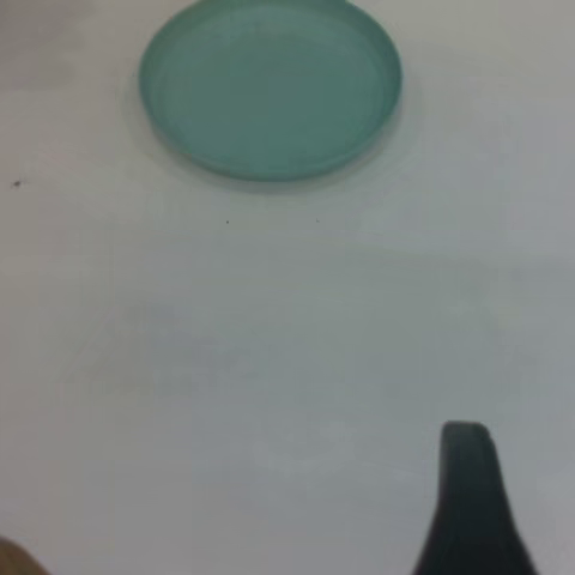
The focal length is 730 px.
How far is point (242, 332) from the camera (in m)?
0.475
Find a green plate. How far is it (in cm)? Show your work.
Location: (264, 89)
Edge pixels: (140, 90), (400, 90)
Span in the image = 400 - 140 = 260 px
True span ≈ 20.1 cm
Depth = focal length × true span / span in the image = 730 × 20.1 / 260 = 56.4 cm
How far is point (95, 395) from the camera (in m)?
0.451
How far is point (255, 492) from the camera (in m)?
0.422
